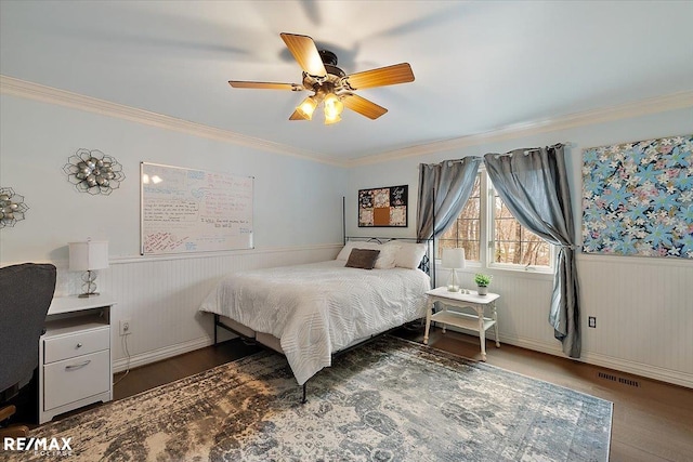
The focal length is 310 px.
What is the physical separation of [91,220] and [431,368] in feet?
11.0

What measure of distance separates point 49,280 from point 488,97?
3.40 m

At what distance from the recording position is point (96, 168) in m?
2.72

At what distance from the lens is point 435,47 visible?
1.89 meters

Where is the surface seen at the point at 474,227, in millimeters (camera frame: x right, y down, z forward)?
(1595, -40, 3803)

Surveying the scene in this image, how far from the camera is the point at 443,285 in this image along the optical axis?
3.99 metres

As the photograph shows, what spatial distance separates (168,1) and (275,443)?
98.3 inches

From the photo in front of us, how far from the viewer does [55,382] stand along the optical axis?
2115mm

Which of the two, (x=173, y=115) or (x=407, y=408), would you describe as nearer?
(x=407, y=408)

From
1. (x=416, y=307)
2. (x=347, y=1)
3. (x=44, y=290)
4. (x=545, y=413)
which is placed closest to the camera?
(x=347, y=1)

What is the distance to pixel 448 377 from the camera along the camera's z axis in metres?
2.70

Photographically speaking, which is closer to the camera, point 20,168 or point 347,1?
point 347,1

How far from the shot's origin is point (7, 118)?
2.34 m

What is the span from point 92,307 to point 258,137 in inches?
95.1

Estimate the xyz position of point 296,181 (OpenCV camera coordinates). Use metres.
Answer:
(-0.72, -0.72, 4.39)

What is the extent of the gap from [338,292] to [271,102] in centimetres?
176

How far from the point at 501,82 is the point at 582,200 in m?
1.54

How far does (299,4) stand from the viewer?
1522 millimetres

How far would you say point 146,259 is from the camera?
300 cm

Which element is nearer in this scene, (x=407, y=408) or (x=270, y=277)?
(x=407, y=408)

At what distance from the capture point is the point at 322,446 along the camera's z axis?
1848mm

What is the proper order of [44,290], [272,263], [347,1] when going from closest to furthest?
[347,1], [44,290], [272,263]

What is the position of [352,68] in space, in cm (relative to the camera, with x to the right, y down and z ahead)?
(4, -115, 217)
